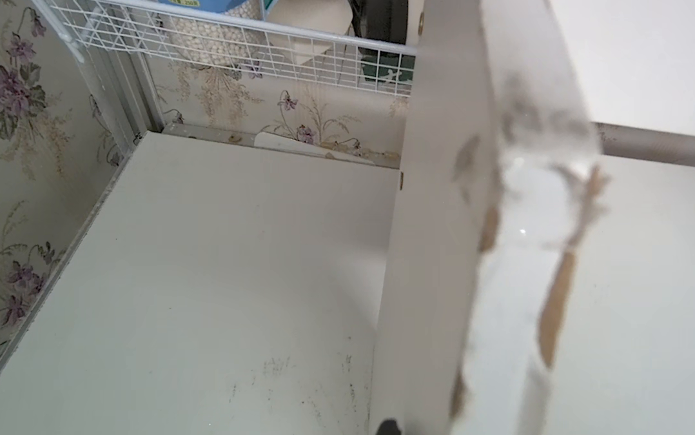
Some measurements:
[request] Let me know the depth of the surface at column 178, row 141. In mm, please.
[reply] 542 mm
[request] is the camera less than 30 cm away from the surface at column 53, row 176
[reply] No
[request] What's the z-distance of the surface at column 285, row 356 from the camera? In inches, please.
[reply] 15.7 in
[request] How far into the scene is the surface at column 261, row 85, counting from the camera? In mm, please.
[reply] 529 mm
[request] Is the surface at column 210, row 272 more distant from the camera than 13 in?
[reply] Yes
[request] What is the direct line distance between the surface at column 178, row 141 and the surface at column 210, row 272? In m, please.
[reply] 0.173 m
